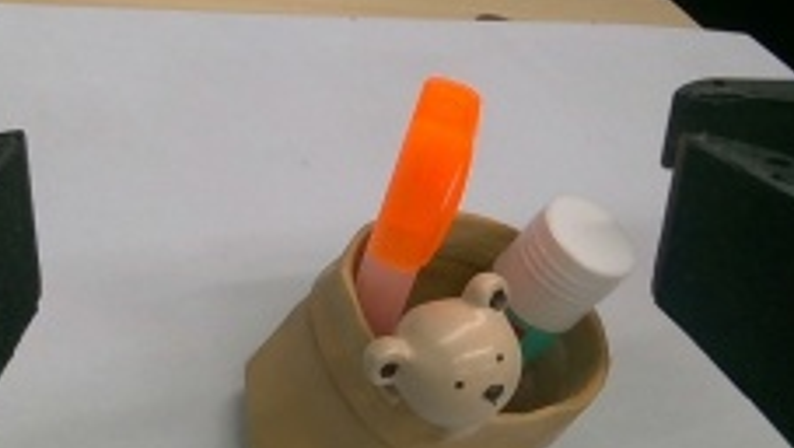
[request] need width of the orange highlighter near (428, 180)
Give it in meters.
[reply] 0.015
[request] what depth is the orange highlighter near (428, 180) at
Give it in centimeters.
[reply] 16.2
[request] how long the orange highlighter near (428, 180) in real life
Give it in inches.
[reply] 2.5
